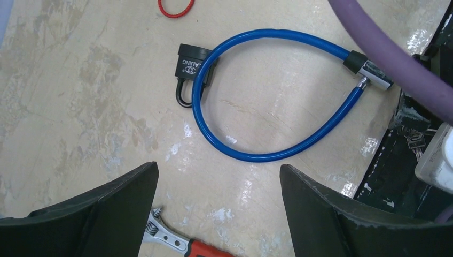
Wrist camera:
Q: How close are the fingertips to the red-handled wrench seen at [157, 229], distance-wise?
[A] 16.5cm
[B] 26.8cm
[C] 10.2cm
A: [B]
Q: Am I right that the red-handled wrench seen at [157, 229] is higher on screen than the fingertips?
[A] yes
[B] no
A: [B]
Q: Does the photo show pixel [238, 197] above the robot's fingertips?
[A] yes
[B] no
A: [B]
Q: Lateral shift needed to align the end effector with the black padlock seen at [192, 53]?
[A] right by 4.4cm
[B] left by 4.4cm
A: [B]
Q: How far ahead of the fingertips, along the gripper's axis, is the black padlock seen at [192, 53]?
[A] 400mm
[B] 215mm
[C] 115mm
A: [B]
